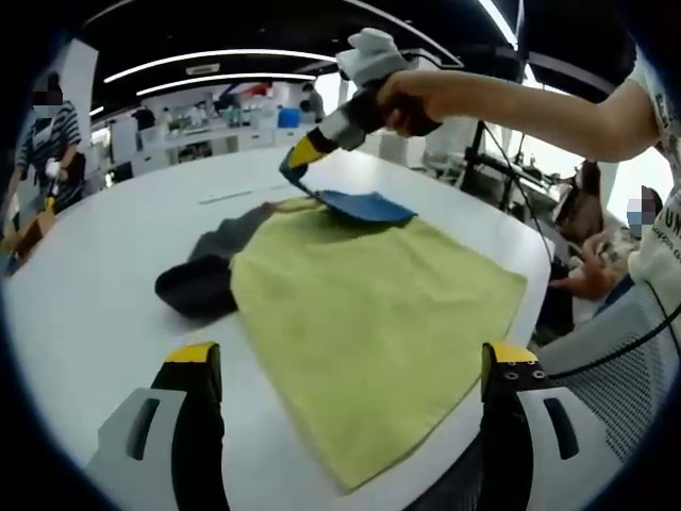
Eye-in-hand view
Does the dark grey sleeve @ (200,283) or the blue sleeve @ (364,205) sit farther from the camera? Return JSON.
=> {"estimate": "blue sleeve"}
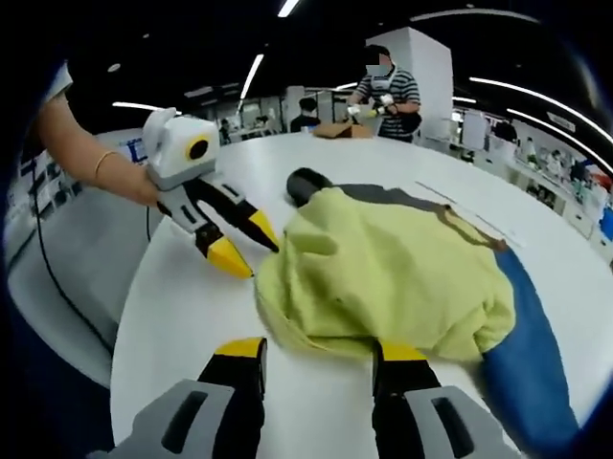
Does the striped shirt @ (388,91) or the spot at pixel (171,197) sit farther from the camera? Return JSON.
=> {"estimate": "striped shirt @ (388,91)"}
